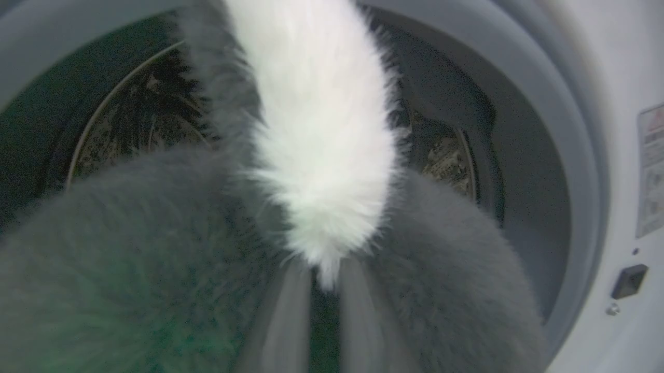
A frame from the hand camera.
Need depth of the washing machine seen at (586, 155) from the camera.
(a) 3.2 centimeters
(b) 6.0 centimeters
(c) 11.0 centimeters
(c) 11.0 centimeters
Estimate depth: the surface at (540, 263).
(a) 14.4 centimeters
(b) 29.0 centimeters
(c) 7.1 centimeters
(a) 14.4 centimeters
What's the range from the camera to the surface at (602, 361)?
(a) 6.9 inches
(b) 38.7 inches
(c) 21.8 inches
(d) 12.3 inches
(a) 6.9 inches
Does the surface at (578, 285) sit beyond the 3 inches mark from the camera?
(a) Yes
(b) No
(a) Yes
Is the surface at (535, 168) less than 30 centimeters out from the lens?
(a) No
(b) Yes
(b) Yes
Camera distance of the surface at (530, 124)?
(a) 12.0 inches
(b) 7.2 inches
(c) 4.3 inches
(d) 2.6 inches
(c) 4.3 inches
